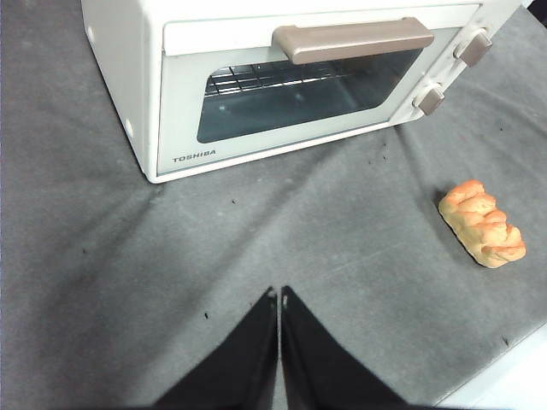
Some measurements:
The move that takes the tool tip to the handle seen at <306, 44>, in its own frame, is 2 centimetres right, 8 centimetres up and 16 centimetres forward.
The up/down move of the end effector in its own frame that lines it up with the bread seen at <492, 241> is 11 centimetres down.
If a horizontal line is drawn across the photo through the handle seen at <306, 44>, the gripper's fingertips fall below it.
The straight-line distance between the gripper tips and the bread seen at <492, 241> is 37 centimetres.
